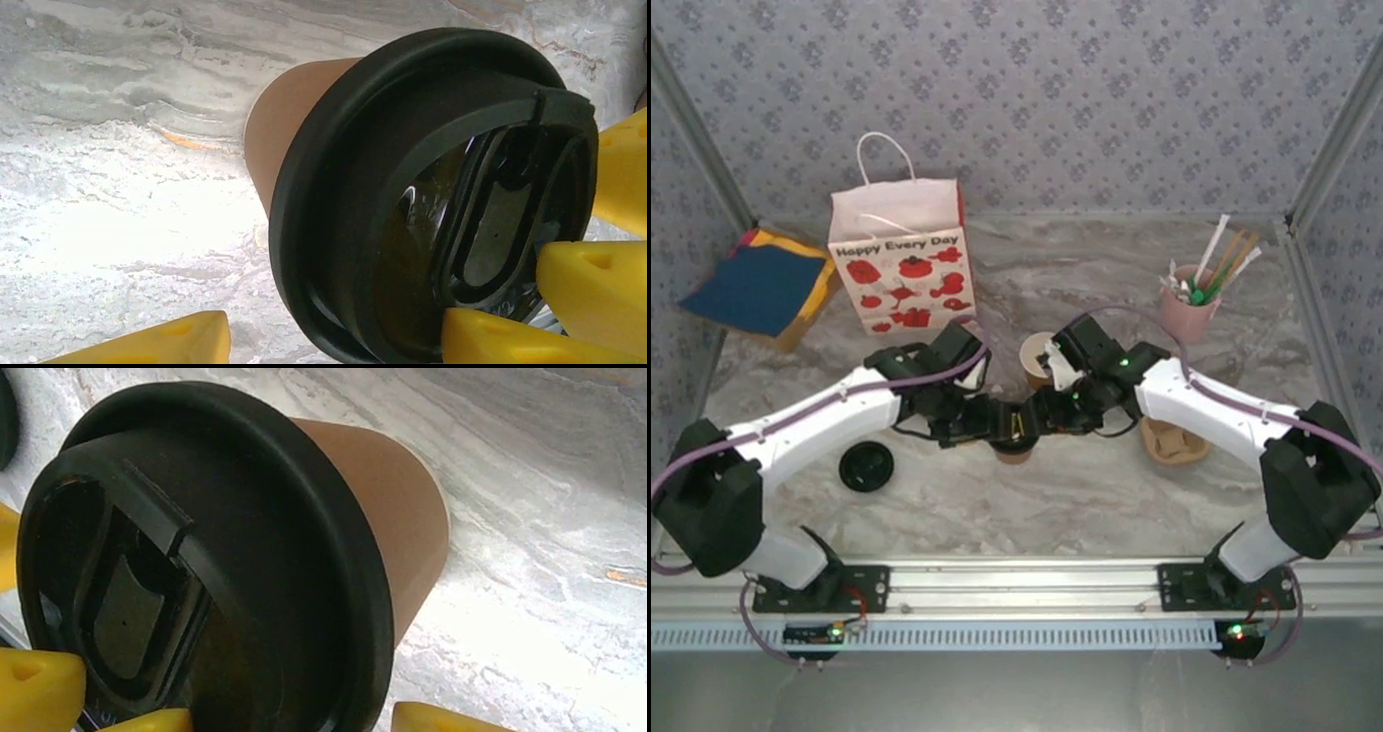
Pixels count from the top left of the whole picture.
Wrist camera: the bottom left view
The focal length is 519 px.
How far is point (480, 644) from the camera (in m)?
0.167
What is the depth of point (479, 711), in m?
0.172
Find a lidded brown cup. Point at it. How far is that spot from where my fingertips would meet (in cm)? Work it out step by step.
Where the fingertips would meet: pixel (293, 731), depth ≈ 9.3 cm
Lidded brown cup: pixel (221, 588), depth ≈ 7.3 cm
Forward = object depth - fingertip depth = 7.3 - 9.3 = -2.0 cm
Right of the fingertips ≈ -1.0 cm
Down from the fingertips ≈ -2.8 cm
Distance = √(forward² + right² + down²) = √((-2.0)² + (-1.0)² + (-2.8)²) = 3.6 cm
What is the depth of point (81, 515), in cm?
9.7
